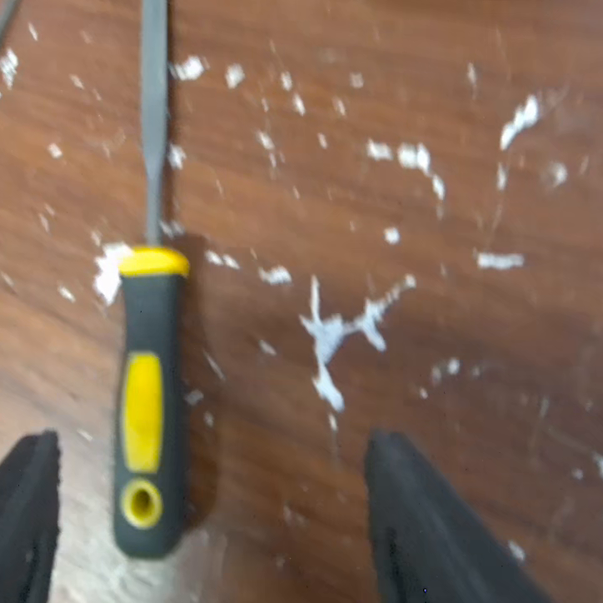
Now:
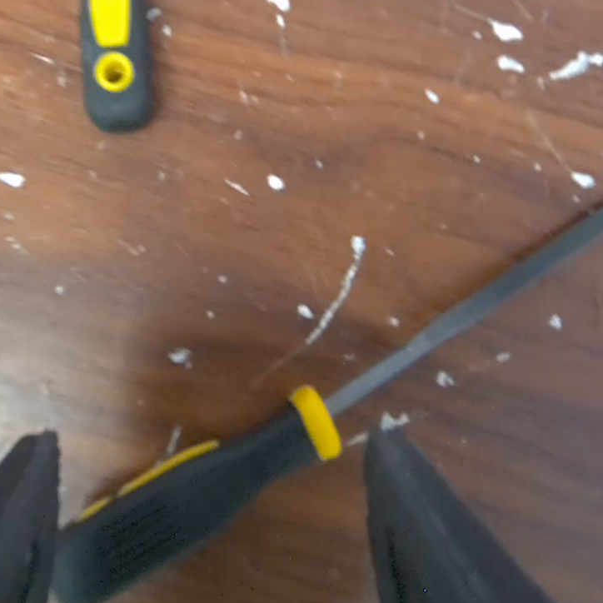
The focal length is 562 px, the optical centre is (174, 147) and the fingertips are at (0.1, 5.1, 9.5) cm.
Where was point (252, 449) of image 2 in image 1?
out of view
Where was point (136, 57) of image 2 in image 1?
[164, 485]
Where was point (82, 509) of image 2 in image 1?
out of view
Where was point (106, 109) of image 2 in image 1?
[132, 539]
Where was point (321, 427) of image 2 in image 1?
out of view
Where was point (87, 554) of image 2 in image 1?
out of view
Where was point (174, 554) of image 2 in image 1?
out of view
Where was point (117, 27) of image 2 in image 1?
[148, 449]
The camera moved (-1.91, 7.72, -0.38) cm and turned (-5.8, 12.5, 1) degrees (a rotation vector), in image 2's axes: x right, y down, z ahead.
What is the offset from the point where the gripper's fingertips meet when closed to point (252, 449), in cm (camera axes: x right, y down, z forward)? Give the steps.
Match in image 1: out of view, so can't triangulate
Depth ~ 11.8 cm
Right of the camera ~ 1.6 cm
Down from the camera ~ 5.9 cm
From the fingertips = (right, down, depth) - fingertips = (1.6, 5.9, 11.8) - (0.1, 5.1, 9.5) = (1.5, 0.8, 2.3) cm
Between the fingers? no
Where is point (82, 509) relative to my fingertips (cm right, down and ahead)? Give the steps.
Match in image 1: out of view, so can't triangulate
Depth ~ 12.5 cm
Right of the camera ~ -2.1 cm
Down from the camera ~ 7.5 cm
From the fingertips = (right, down, depth) - fingertips = (-2.1, 7.5, 12.5) - (0.1, 5.1, 9.5) = (-2.2, 2.4, 3.0) cm
Between the fingers? no
